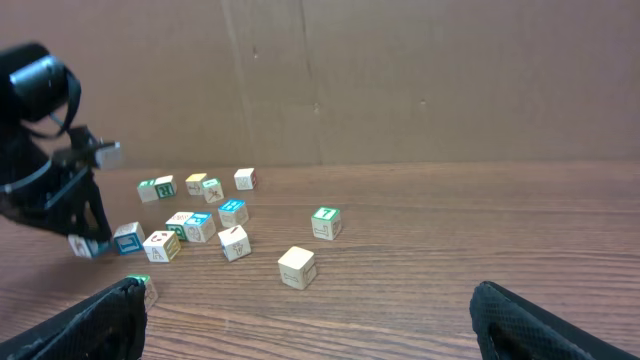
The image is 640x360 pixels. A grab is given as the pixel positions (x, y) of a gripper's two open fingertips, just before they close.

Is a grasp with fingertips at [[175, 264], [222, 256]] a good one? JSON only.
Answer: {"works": false, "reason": "finger_hits_object"}

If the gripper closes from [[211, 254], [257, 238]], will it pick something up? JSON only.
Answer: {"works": true}

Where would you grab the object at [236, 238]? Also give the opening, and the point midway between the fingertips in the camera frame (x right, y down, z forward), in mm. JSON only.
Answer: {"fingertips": [[215, 257], [255, 241]], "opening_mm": 53, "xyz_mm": [-105, 91, 420]}

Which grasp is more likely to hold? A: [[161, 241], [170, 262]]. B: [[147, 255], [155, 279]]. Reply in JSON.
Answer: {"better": "A", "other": "slips"}

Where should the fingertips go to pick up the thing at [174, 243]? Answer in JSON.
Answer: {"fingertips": [[140, 253], [189, 249]]}

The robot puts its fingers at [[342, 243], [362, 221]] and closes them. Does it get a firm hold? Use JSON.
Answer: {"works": false, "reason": "misses"}

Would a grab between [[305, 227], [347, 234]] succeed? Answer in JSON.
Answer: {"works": true}

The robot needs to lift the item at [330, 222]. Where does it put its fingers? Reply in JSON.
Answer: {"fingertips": [[310, 225], [344, 232]]}

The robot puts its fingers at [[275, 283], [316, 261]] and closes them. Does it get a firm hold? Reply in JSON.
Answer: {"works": true}

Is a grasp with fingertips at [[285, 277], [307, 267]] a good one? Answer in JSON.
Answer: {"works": false, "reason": "too_narrow"}

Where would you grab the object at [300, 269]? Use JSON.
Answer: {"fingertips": [[272, 266], [329, 281]]}

